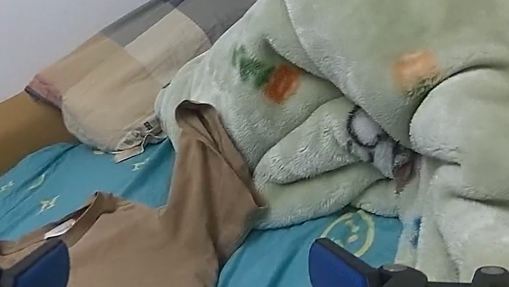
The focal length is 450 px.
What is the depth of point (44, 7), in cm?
121.0
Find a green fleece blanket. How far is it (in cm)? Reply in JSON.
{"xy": [467, 87], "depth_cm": 26.3}
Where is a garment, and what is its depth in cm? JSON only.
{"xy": [144, 269], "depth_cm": 48.6}
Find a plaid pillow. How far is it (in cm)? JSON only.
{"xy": [104, 87], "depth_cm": 100.8}
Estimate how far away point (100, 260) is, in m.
0.532
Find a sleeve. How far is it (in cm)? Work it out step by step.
Position in the image: (213, 204)
Edges: (172, 178), (257, 191)
Apparent size = √((257 − 172)² + (191 − 178)²) = 86 px
Physical size ≈ 10.1 cm
Depth = focal length × physical size / apparent size = 450 × 10.1 / 86 = 52.8 cm
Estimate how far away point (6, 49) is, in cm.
122.5
